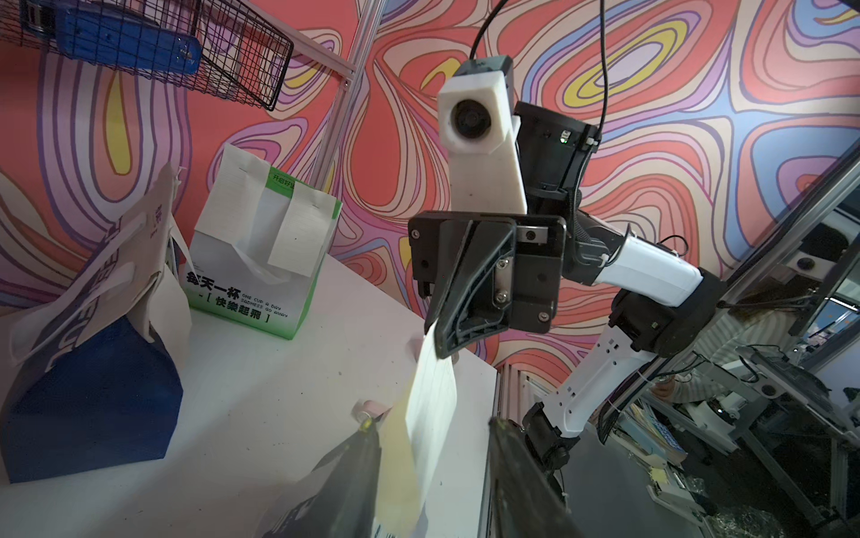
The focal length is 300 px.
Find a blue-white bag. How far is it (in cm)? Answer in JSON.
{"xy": [91, 387], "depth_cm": 26.4}
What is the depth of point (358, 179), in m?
0.865
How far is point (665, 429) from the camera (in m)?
0.979
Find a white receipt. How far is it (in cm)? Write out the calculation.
Position in the image: (300, 243)
Endpoints: (290, 270), (318, 191)
Size in pixels = √((318 − 290)² + (270 − 191)²) = 84 px
Physical size ≈ 13.5 cm
Distance from the camera = focal length × physical size / size in pixels = 300 × 13.5 / 84 = 48.2 cm
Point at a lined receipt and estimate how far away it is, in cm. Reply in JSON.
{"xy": [416, 424], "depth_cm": 11.8}
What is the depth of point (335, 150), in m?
0.854
